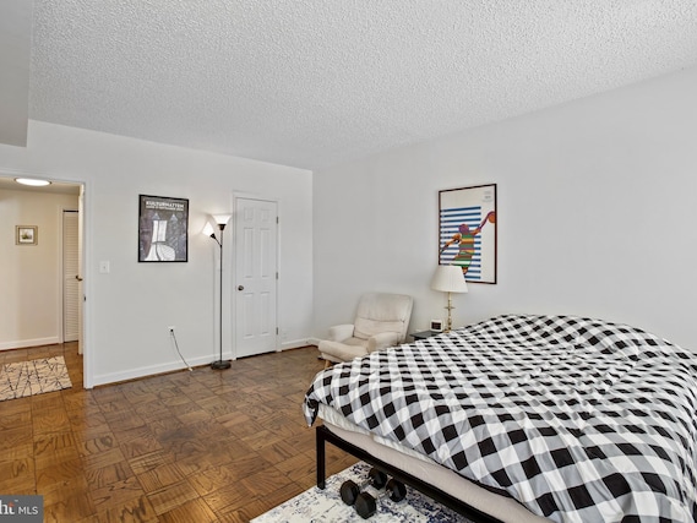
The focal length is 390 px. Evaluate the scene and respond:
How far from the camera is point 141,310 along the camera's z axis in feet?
13.6

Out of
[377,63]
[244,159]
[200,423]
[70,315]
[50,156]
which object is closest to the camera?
[377,63]

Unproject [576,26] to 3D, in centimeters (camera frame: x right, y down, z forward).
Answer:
(121, -124, 208)

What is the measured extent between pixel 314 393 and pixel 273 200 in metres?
3.50

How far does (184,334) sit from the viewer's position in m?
4.45

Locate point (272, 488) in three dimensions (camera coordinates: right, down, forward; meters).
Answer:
(-0.43, 1.27, 2.22)

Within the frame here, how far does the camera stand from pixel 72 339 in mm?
5899

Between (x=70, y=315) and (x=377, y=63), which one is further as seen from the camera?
(x=70, y=315)

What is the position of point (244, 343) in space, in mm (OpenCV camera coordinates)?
(-1307, 1031, 4955)

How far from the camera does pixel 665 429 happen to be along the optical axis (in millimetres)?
1446

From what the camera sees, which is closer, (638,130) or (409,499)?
(409,499)

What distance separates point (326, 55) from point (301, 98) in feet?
2.25

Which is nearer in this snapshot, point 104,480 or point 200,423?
point 104,480

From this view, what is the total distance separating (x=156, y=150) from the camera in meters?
4.20

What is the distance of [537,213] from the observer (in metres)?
3.29

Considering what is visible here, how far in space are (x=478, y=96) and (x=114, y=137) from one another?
3446 millimetres

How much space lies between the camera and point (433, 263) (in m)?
4.11

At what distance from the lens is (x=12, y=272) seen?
5.39m

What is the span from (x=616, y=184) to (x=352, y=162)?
9.64 ft

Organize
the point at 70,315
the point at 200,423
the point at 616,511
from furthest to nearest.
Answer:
the point at 70,315
the point at 200,423
the point at 616,511

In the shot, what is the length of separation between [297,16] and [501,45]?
1176 mm

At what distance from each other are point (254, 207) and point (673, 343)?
14.2 feet

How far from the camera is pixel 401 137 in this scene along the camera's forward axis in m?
4.05
